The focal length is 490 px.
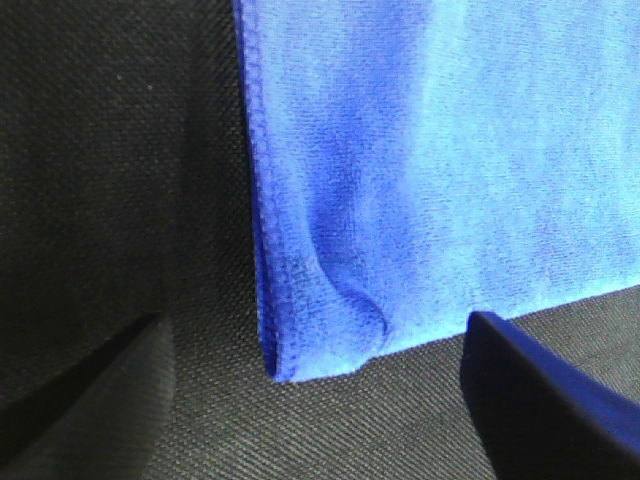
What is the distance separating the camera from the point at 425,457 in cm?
18.8

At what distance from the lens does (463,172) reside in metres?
0.171

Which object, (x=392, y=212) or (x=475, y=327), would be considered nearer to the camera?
(x=475, y=327)

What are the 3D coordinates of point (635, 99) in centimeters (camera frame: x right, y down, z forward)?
(13.3, -5.0, 20.9)

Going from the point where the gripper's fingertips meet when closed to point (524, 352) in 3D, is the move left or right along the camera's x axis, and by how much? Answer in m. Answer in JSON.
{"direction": "right", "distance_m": 0.040}

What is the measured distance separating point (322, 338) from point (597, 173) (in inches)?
5.48

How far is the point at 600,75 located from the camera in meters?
0.197

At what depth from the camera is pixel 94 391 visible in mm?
82

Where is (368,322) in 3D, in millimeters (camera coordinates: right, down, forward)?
(16, 33, 154)

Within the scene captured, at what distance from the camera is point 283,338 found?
13.8cm

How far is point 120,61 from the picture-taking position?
120 millimetres

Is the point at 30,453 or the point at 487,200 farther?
the point at 487,200

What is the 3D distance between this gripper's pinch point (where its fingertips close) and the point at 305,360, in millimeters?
22

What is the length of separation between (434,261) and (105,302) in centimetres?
10.4

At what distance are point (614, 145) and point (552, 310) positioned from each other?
7.3cm

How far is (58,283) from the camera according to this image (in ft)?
0.399

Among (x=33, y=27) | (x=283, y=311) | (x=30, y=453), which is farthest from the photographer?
(x=283, y=311)

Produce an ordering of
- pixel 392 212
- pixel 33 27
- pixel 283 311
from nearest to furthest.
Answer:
pixel 33 27
pixel 283 311
pixel 392 212

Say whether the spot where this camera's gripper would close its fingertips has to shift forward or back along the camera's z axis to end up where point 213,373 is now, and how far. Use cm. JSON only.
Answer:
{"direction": "forward", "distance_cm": 2.3}

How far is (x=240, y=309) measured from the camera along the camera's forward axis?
5.69 inches

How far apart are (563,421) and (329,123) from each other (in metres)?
0.096

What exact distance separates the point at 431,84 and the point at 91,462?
0.447 feet

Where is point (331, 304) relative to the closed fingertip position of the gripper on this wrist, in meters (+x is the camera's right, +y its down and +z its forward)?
(0.004, -0.006, 0.025)

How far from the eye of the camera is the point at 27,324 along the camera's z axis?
0.394 ft

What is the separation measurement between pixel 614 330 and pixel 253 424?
0.578 ft

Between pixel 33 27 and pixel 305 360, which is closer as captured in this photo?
pixel 33 27

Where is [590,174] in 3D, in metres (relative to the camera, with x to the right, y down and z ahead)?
(0.110, -0.018, 0.202)
